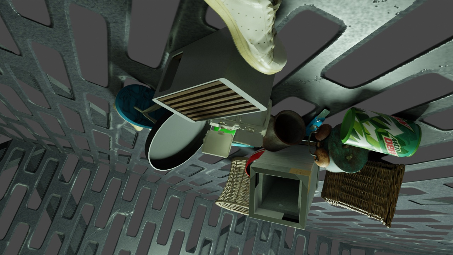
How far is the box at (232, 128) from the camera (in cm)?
75.2
